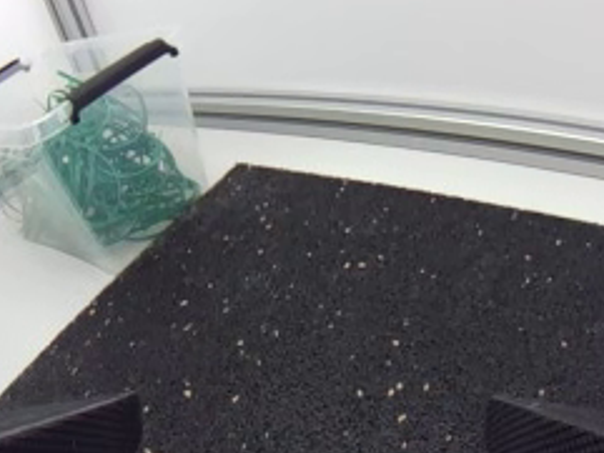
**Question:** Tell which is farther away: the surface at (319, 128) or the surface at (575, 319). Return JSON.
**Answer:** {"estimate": "surface at (319, 128)"}

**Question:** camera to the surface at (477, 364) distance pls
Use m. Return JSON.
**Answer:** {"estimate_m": 0.327}

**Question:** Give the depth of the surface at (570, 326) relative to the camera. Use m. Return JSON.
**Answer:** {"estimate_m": 0.329}

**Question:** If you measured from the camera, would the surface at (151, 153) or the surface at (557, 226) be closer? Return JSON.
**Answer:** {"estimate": "surface at (557, 226)"}

